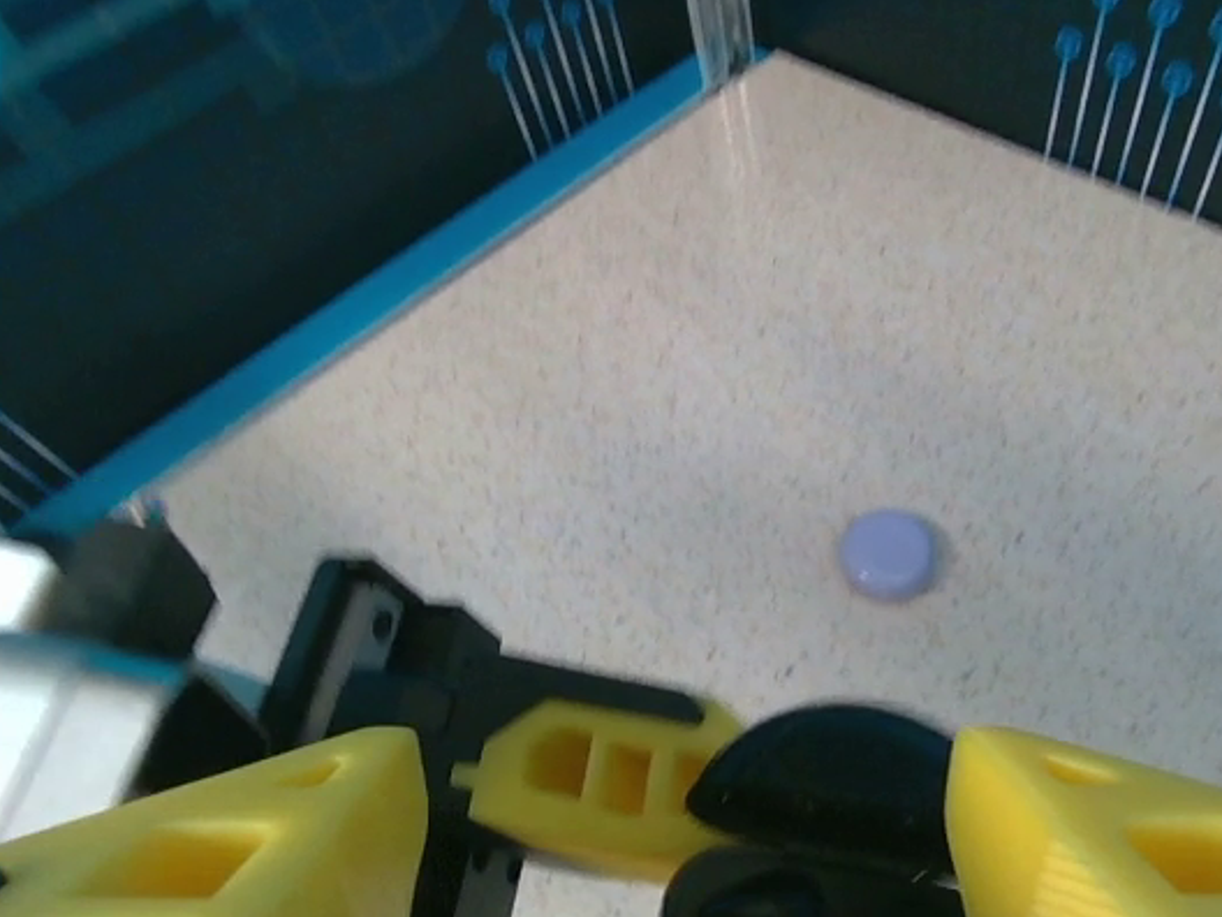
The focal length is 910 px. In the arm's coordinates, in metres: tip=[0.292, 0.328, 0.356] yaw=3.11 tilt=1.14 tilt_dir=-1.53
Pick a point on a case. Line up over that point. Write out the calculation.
Case: pixel (820, 779)
Spot straight below the gripper: (741, 885)
Error right in the image ≈ 0.013 m
Error up in the image ≈ 0.013 m
Image right, in the arm's axes = (cos(yaw), sin(yaw)) = (cos(3.11), sin(3.11)) = (-1.000, 0.032)
Image up, in the arm's axes = (-sin(yaw), cos(yaw)) = (-0.032, -1.000)
Move = error right × image right + error up × image up = 0.013 × (-1.000, 0.032) + 0.013 × (-0.032, -1.000) = (-0.013, -0.013) m
New position = tip + move = (0.292, 0.328) + (-0.013, -0.013) = (0.279, 0.315) m
Length of the move = √((-0.013)² + (-0.013)²) = 0.018 m
Lined up to begin with (within 0.02 m)? 0.018 < 0.02, so yes
